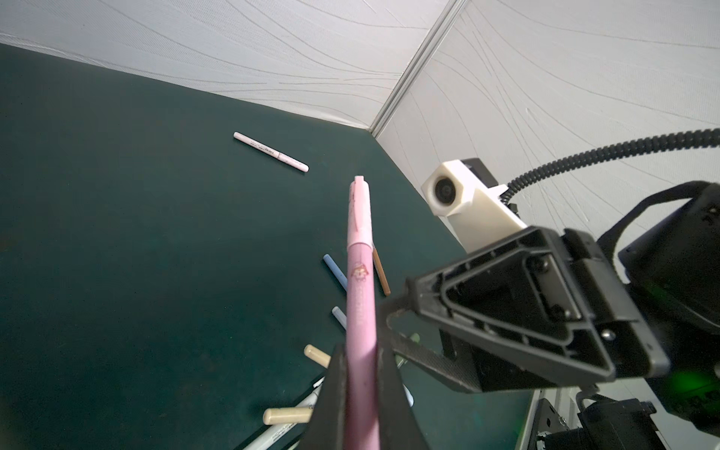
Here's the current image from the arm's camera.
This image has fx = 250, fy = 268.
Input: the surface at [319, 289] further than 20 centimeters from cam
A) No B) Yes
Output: B
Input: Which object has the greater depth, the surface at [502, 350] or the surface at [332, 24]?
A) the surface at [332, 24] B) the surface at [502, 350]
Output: A
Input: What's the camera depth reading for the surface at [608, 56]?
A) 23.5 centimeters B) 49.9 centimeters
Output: B
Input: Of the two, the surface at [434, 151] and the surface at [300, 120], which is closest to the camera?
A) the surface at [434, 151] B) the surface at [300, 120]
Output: B
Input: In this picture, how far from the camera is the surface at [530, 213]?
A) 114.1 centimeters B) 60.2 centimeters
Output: B
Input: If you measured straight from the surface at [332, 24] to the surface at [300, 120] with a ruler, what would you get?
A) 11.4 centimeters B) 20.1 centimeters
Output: B
